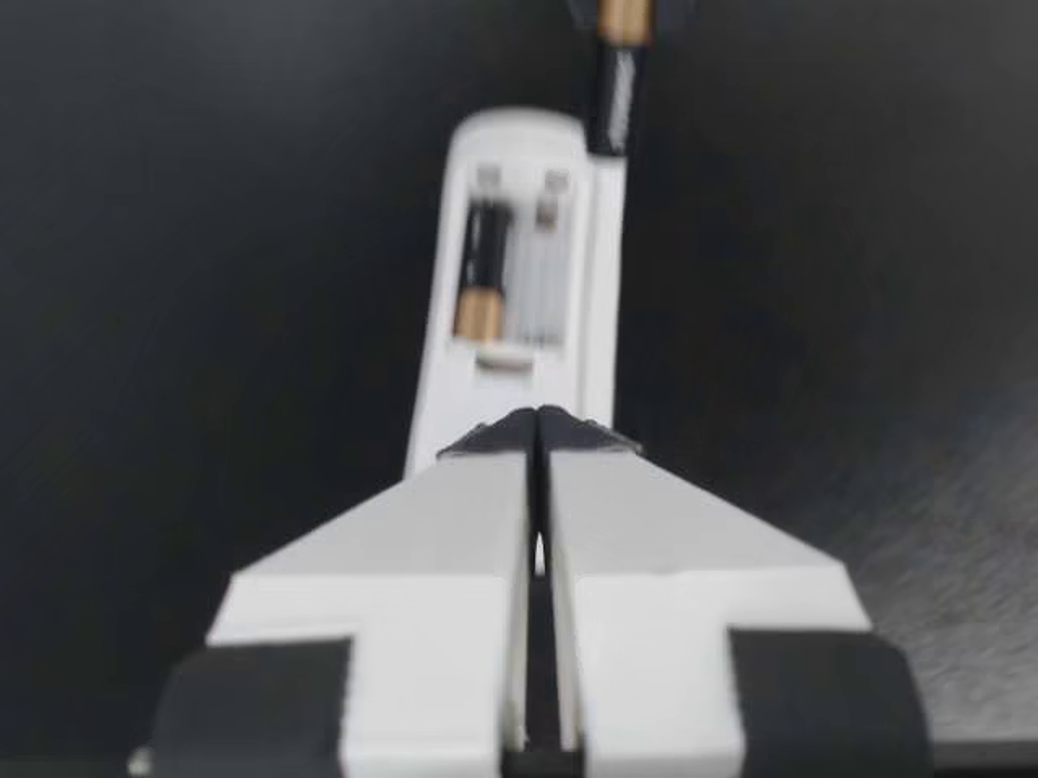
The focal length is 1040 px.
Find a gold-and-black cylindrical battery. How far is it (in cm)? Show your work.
Location: (480, 295)
Edges: (462, 268), (502, 271)
Apparent size = sqrt((502 - 462)^2 + (271 - 268)^2) = 40 px
Actual size ≈ 1.1 cm
Depth = focal length * actual size / apparent size = 1040 * 1.1 / 40 = 28.6 cm
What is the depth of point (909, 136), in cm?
33.9
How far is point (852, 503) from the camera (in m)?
0.288
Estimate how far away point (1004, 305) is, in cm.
31.5
